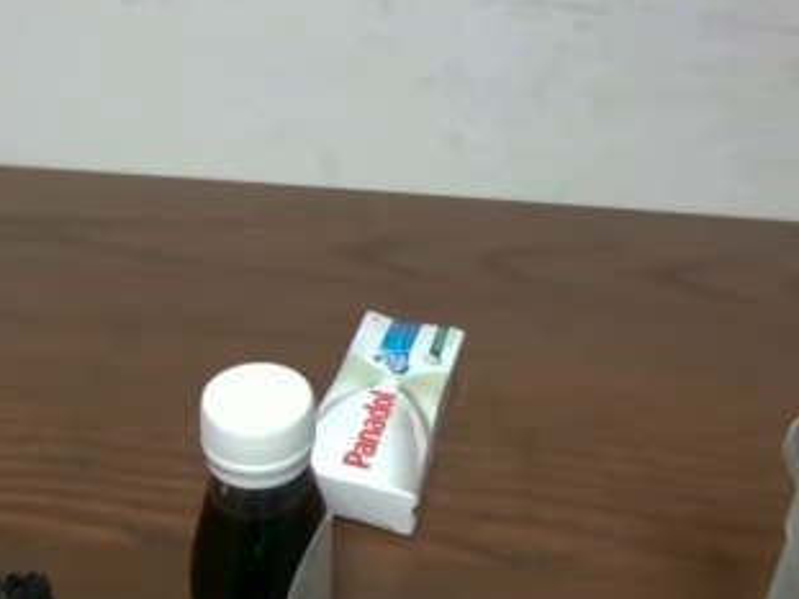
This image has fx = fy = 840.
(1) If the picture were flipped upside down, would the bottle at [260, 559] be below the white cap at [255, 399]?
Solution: no
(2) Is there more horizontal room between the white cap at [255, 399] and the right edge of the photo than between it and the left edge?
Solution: yes
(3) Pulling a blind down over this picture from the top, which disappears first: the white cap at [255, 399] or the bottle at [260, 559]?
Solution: the white cap
